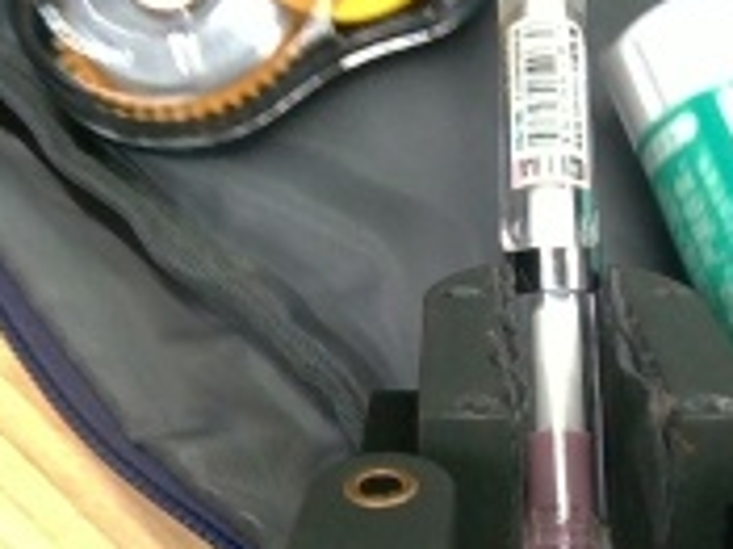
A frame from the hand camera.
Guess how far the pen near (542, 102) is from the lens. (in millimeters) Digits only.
99
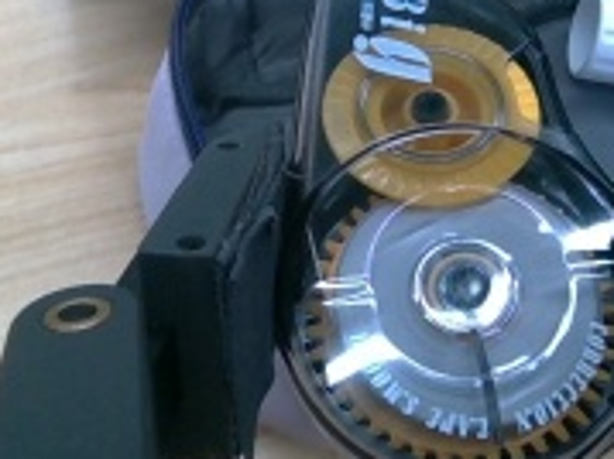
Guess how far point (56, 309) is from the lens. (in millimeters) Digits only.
74
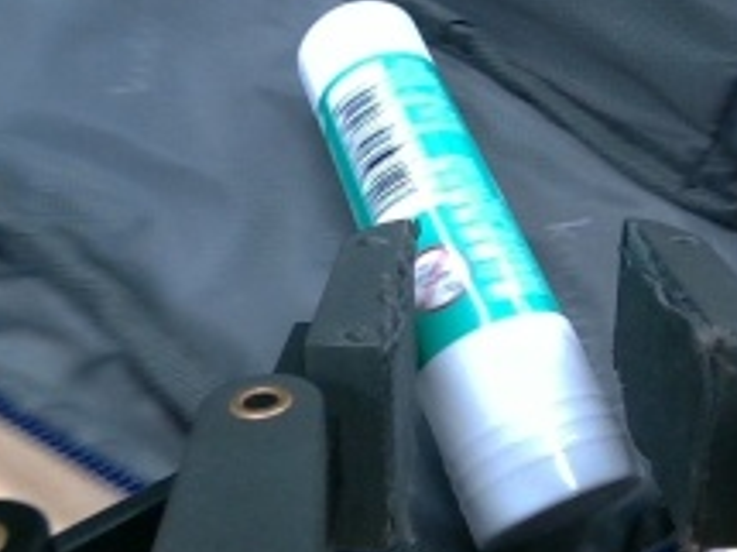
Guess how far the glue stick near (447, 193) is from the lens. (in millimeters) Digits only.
99
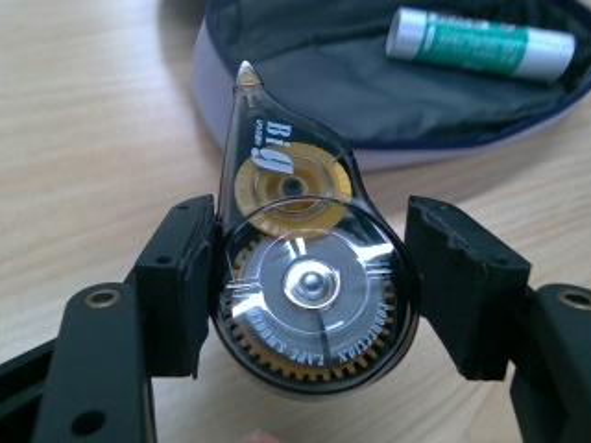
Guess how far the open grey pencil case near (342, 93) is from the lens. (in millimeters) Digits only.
215
